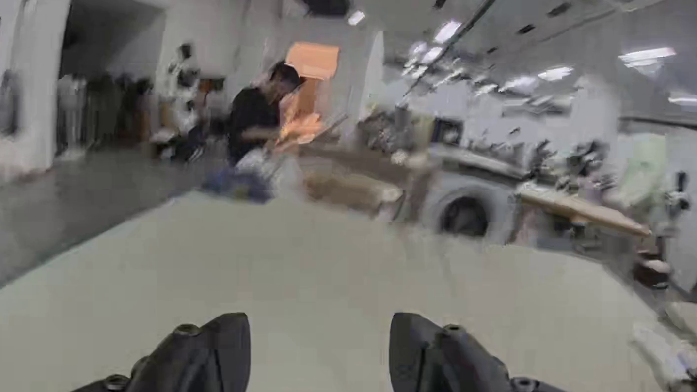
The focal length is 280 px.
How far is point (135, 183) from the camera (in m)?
2.989
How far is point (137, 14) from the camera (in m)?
3.866
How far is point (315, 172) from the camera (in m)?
1.936
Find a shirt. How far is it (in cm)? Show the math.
Position in the image: (251, 109)
Endpoints: (227, 148), (267, 98)
Apparent span = sqrt((267 - 227)^2 + (148 - 98)^2) = 64 px
Physical span ≈ 42.9 cm
Distance = focal length * physical span / apparent span = 280 * 42.9 / 64 = 187.7 cm
